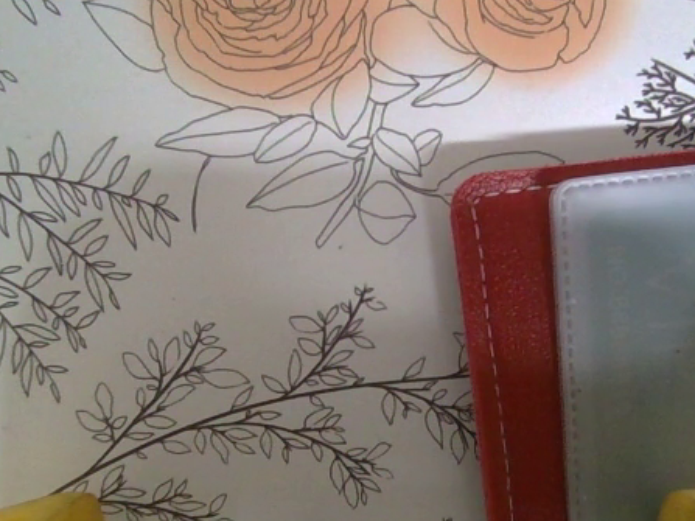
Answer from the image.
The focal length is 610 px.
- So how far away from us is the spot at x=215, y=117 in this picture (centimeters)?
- 9.9 cm or so.
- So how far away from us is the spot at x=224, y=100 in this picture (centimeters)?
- 9.9 cm or so.
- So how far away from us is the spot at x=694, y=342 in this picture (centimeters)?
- 8.5 cm or so.
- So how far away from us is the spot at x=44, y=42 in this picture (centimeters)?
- 10.2 cm or so.
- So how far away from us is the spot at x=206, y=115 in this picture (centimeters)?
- 10.0 cm or so.
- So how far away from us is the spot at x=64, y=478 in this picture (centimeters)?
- 10.0 cm or so.
